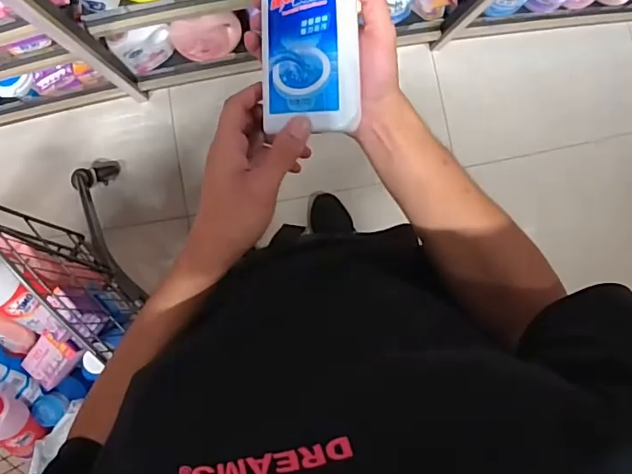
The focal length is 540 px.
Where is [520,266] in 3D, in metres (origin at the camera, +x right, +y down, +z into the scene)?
(0.168, 0.028, 0.424)

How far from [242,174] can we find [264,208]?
0.100ft

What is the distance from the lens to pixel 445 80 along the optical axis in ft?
5.239

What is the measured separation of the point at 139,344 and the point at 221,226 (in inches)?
4.78

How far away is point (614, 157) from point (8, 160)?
200.5 centimetres

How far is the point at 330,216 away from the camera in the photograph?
59.85 inches

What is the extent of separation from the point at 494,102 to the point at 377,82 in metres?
1.351

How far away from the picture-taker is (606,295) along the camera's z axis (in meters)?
0.397

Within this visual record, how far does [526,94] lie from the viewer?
1.652 meters

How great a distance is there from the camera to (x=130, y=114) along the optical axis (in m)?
1.519

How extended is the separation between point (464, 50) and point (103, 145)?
114.8 cm

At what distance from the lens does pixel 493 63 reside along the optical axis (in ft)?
5.316

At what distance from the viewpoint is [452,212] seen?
1.439 feet

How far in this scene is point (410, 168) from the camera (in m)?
0.443

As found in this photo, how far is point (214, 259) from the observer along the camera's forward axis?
41.5 centimetres

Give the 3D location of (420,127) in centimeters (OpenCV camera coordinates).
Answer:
(8.9, -9.1, 44.8)

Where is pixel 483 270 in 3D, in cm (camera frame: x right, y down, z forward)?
(13.5, 3.0, 42.3)
